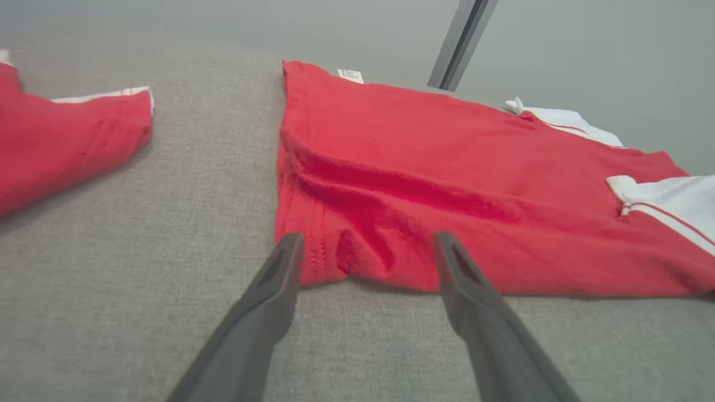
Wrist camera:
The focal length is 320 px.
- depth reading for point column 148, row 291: 5 inches
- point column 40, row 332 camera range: 5 inches
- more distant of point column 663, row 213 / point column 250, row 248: Point column 663, row 213
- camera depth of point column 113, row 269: 5 inches
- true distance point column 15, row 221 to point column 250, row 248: 4 inches
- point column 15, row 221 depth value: 5 inches
